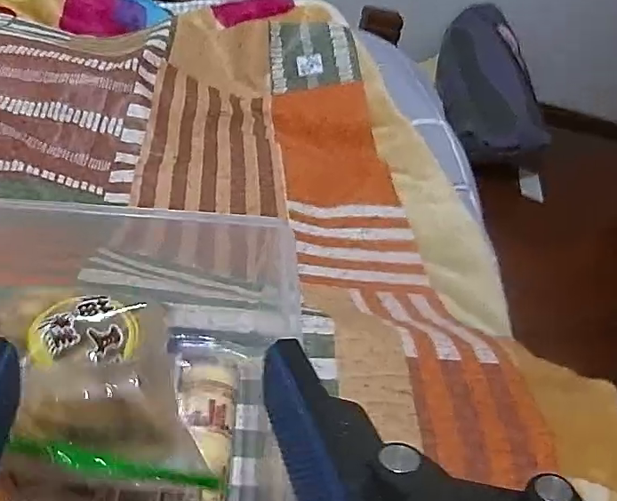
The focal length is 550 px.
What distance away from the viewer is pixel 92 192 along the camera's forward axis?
0.398 meters

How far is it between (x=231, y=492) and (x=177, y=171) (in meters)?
0.299

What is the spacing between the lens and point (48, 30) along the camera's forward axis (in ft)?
1.690

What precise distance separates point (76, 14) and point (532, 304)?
1087 millimetres

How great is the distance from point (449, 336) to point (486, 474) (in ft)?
0.262

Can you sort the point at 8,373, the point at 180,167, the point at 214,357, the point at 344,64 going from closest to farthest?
the point at 8,373
the point at 214,357
the point at 180,167
the point at 344,64

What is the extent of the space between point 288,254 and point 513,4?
1614 millimetres

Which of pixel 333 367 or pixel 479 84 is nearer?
pixel 333 367

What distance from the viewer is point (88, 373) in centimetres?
14.0

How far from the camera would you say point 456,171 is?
0.516 metres

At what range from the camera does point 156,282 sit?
20.1 centimetres

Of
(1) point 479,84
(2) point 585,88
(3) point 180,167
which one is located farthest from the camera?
(2) point 585,88

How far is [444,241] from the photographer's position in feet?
1.389

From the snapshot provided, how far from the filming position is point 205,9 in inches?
22.57

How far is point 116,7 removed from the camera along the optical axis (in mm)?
611

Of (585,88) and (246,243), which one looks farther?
(585,88)

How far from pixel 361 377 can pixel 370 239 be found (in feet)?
0.591

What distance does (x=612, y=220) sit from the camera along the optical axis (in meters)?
1.522

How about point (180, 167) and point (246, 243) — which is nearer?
point (246, 243)

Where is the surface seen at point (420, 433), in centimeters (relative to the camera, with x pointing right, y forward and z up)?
(5.0, 21.6, -7.4)

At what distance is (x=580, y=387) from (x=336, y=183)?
0.823ft

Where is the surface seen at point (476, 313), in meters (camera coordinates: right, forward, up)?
(0.127, 0.393, -0.046)

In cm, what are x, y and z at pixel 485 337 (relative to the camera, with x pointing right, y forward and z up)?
(9.7, 28.1, -4.6)
